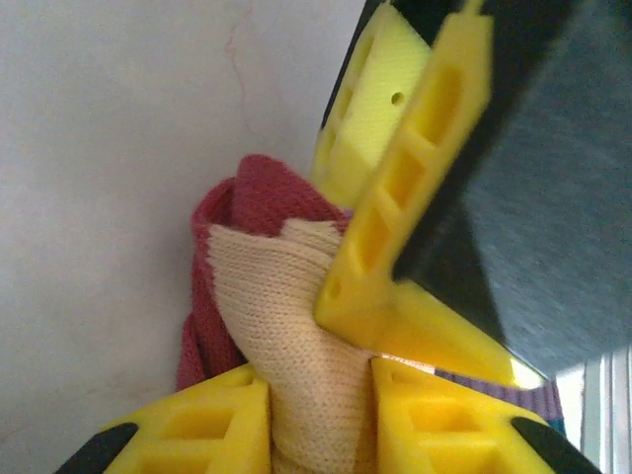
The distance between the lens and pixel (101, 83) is 0.100 metres.
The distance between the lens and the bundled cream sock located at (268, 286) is 0.076 metres.
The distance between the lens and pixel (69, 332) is 0.086 metres.
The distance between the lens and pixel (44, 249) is 0.086 metres.
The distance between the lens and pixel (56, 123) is 0.092 metres.
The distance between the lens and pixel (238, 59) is 0.127 metres.
